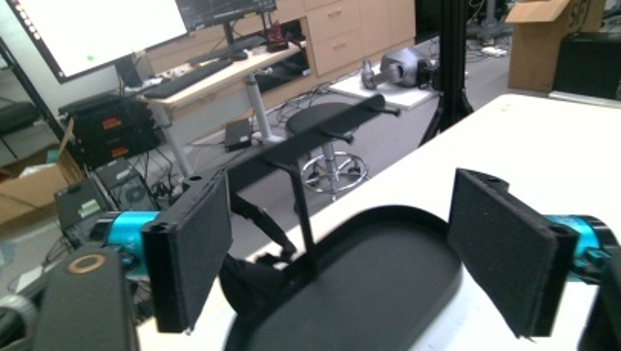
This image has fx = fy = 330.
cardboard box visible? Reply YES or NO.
YES.

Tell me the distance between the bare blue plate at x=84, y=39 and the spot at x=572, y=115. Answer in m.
I don't see any bare blue plate in this image.

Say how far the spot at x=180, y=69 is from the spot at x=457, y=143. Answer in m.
1.518 m.

